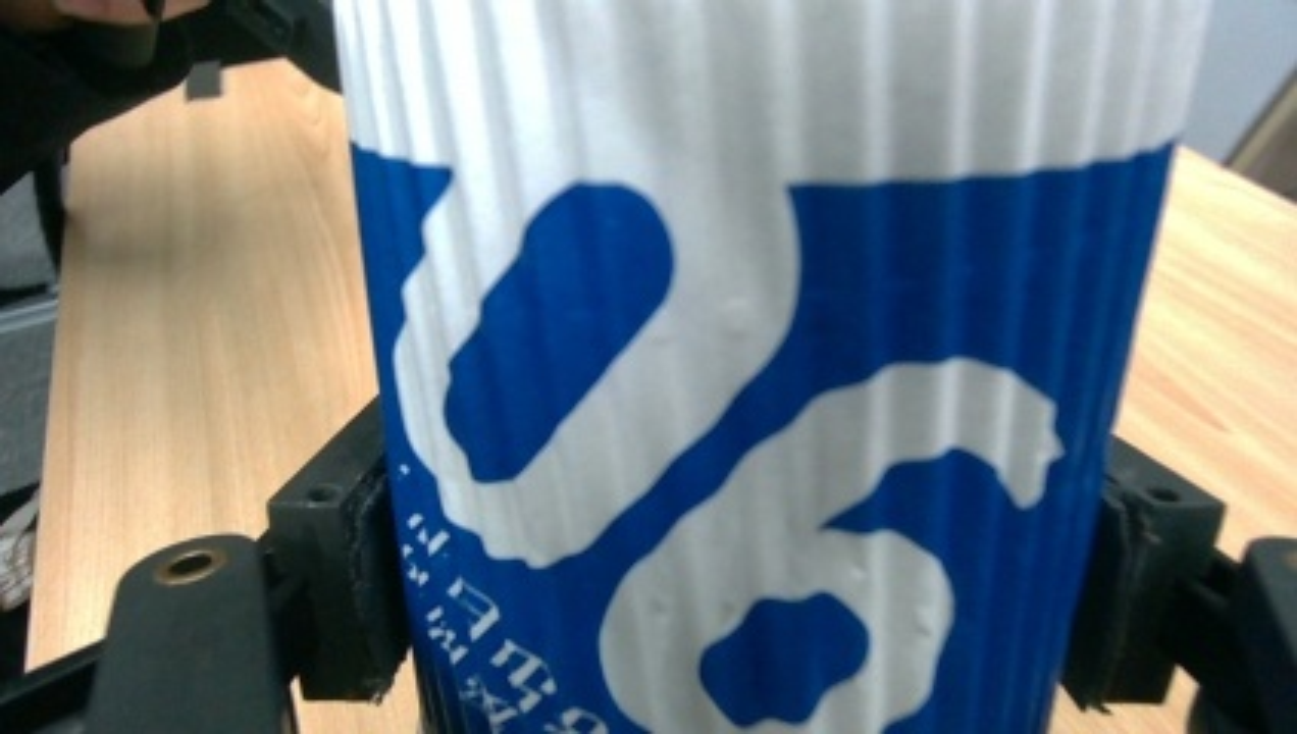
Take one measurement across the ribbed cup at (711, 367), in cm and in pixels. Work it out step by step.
Physical size ≈ 6.2 cm
Edge pixels: (377, 367), (1124, 367)
Apparent size = 1124 − 377 = 747 px
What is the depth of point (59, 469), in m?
0.236
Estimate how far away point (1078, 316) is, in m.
0.048
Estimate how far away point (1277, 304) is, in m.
0.312
